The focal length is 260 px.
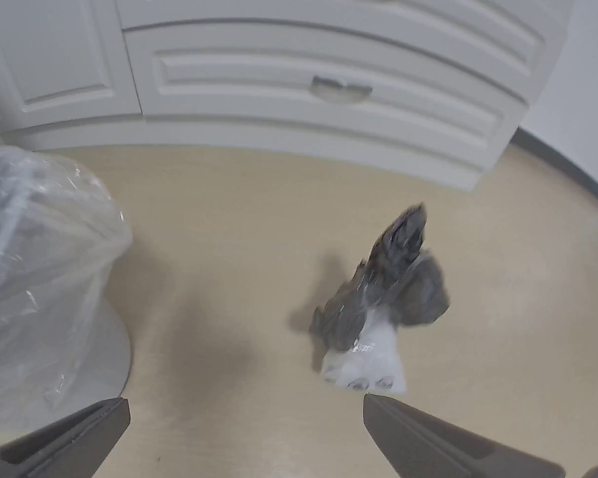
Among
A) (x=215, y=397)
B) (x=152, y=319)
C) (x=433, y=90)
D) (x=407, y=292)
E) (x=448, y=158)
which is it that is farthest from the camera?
(x=448, y=158)

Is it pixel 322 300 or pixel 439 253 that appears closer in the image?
pixel 322 300

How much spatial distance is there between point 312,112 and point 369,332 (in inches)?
16.55

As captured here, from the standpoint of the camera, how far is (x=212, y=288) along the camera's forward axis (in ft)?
1.100

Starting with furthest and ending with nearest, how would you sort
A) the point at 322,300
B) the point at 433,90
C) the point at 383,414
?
1. the point at 433,90
2. the point at 322,300
3. the point at 383,414

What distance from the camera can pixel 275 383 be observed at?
273 millimetres

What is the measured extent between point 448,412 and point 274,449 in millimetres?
241

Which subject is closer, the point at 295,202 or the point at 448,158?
the point at 295,202

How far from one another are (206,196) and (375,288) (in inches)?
13.25

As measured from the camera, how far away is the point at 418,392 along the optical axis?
298mm

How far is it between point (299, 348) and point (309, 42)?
47.7 centimetres

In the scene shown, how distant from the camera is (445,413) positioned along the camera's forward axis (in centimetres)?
28.5

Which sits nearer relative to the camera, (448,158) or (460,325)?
(460,325)

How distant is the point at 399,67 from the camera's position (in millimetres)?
419

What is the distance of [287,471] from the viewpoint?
0.694 ft

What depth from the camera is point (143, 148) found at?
0.522 meters

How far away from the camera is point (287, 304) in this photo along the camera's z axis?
34.3 centimetres

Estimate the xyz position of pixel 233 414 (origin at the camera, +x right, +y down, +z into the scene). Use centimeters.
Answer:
(-6.7, 19.7, 24.0)

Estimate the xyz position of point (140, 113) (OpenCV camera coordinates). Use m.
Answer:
(-0.328, -0.287, 0.466)

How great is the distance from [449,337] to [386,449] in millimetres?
356

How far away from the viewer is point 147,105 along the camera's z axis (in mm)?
450

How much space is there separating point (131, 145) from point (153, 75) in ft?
0.643

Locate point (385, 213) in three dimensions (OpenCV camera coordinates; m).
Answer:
(0.167, -0.051, 0.502)
